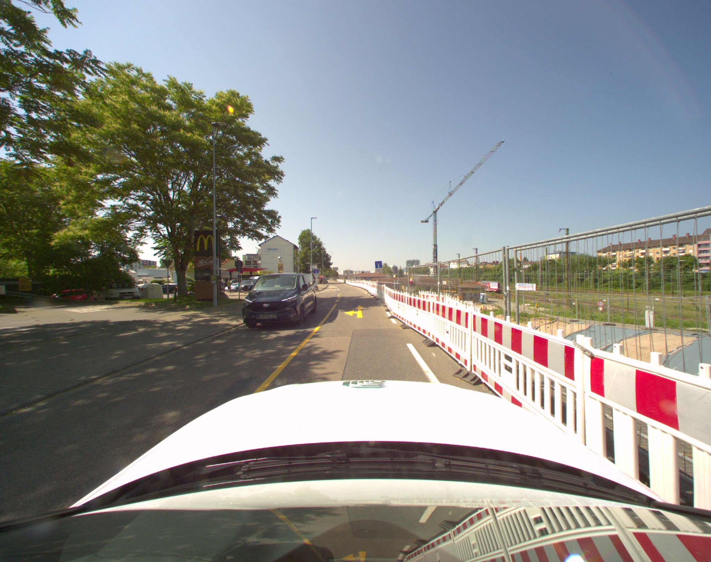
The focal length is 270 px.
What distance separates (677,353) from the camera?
11.8 meters

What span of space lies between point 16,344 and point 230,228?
12.9 meters

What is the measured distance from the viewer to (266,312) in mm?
8988

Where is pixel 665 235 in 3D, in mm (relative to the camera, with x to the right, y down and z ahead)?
(2392, -342, 2084)

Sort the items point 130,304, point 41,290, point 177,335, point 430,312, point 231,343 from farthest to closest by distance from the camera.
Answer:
point 41,290
point 130,304
point 177,335
point 231,343
point 430,312

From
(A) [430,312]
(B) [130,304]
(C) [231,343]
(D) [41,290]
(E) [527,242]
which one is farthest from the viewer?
(D) [41,290]

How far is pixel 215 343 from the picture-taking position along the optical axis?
7.02m

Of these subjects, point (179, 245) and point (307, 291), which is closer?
point (307, 291)

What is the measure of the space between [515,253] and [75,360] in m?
8.32

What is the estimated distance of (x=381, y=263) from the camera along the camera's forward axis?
2256 centimetres

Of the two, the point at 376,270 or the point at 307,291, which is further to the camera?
the point at 376,270

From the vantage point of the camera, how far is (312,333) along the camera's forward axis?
7.85 meters

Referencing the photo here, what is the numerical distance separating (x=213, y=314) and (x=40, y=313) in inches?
373

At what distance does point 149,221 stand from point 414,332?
1654 centimetres

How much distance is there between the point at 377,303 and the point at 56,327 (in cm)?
1345

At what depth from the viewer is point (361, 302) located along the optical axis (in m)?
17.1

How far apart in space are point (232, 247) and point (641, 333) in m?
25.4

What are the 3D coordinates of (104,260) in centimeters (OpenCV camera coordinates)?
(-1793, -129, 1861)

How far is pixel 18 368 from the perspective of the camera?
15.9ft

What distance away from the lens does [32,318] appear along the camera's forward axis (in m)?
11.4

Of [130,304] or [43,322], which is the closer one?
[43,322]

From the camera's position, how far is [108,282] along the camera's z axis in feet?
66.1

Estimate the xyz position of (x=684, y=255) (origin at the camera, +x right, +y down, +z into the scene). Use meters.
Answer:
(2.34, -0.17, 1.92)
